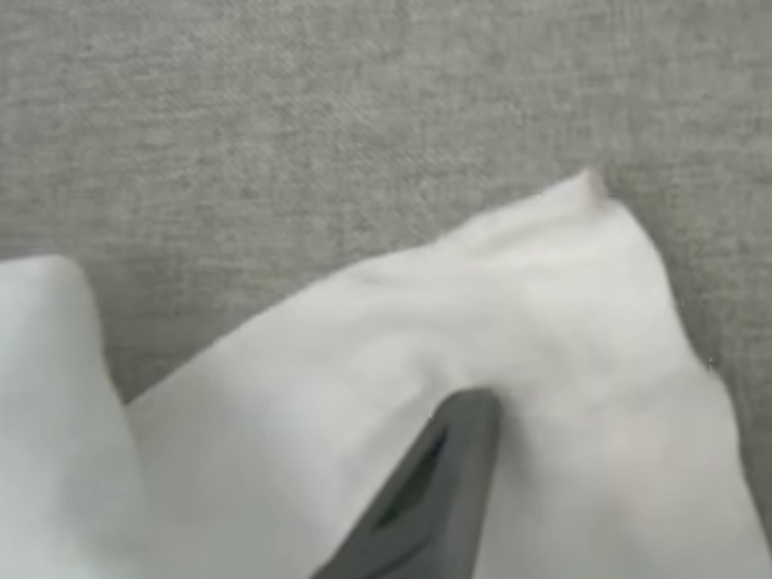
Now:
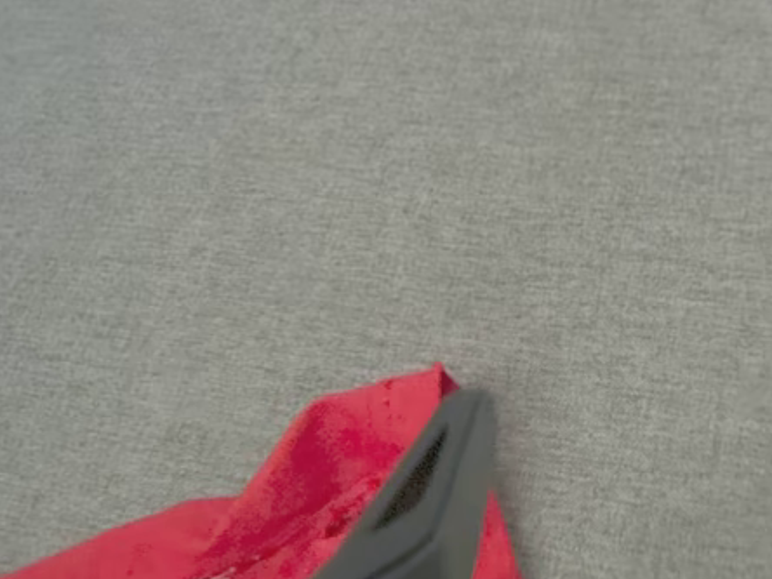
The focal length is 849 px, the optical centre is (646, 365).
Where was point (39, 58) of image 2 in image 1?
out of view
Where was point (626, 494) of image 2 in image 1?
[275, 126]
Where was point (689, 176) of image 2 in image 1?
out of view
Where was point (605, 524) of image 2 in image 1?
[251, 184]
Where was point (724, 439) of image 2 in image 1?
out of view
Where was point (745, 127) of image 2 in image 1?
out of view
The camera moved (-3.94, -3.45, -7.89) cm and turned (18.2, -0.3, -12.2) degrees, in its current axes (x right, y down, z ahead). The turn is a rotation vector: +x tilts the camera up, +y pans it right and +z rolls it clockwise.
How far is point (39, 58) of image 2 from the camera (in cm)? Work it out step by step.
Match in image 1: out of view, so can't triangulate
Depth by eye ≈ 28.8 cm
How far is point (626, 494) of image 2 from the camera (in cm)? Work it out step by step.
Match in image 1: (275, 126)
Lens distortion: small
Corrected for the turn = (275, 126) rotated by (-18.2, 0.3, 12.2) degrees = (326, 332)
Shift in x = 326 - 626 = -300 px
Pixels from centre = 326 - 646 = -320 px
Depth = (focal length × move right - pixels from centre × move ahead) / shift = (849 × (-3.94) - (-320) × (-7.89)) / (-300) = (-3345.06 - 2524.8) / (-300) = -5869.86 / (-300) = 19.6 cm
